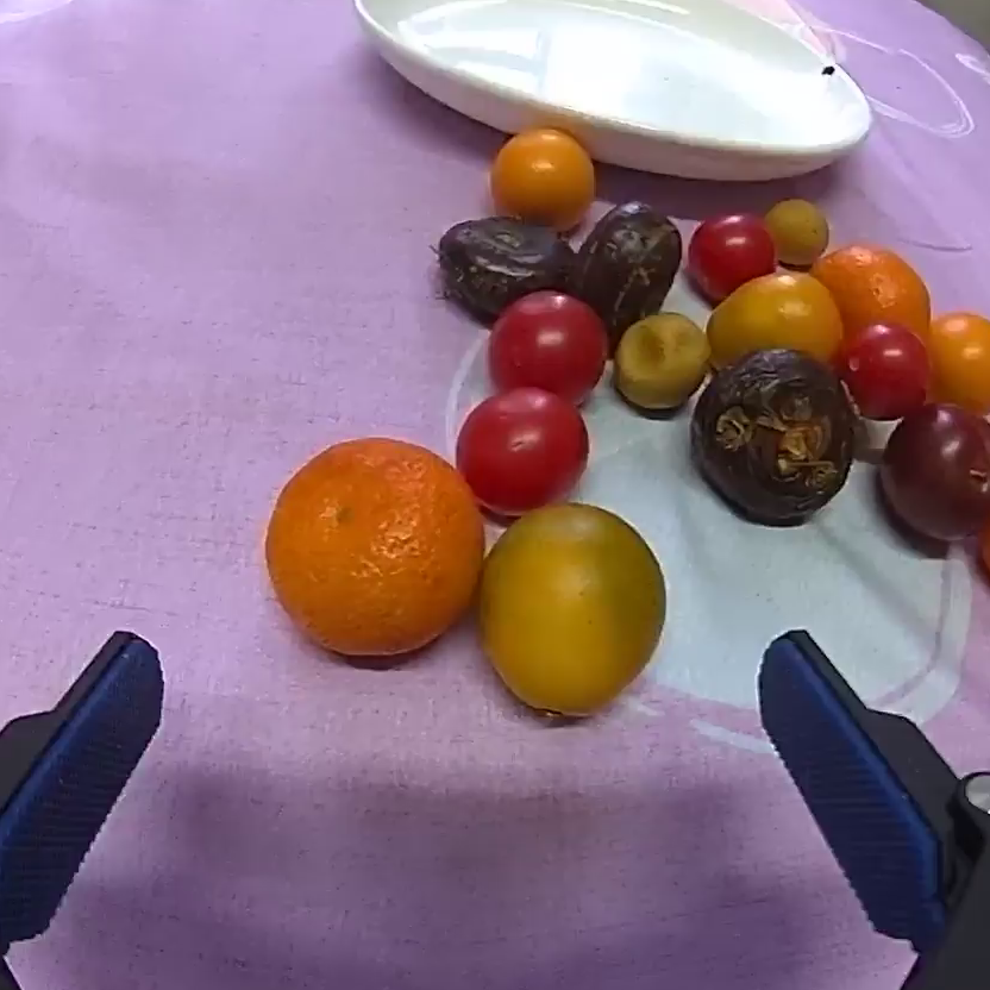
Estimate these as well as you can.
the way the white plate near column 663, row 75 has to move sideways to be horizontally centred in the shot: left.
the depth move for the dark fruit near column 776, row 424 to reach the white plate near column 663, row 75, relative to the camera, is farther
Distance to the camera of the white plate near column 663, row 75, compared with the yellow-green fruit near column 571, row 586: farther.
Carrying the dark fruit near column 776, row 424 to the yellow-green fruit near column 571, row 586 means a horizontal move to the left in the frame.
Vertical direction in the photo, the white plate near column 663, row 75 to the yellow-green fruit near column 571, row 586: down.
For the dark fruit near column 776, row 424 versus the yellow-green fruit near column 571, row 586 in the camera frame, the vertical direction is up.
